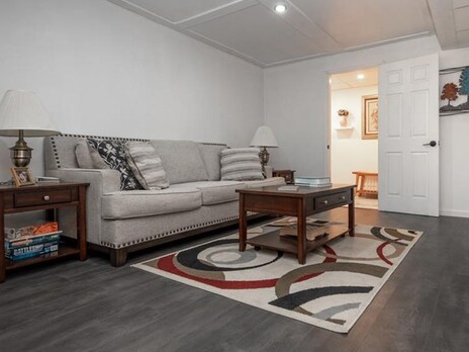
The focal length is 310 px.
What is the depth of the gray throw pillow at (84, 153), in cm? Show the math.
Edges: (80, 139), (87, 168)
Real size: about 25.2 cm
Size in pixels = sqrt((87 - 80)^2 + (168 - 139)^2) = 30 px
Depth = focal length * real size / size in pixels = 310 * 25.2 / 30 = 260.4 cm
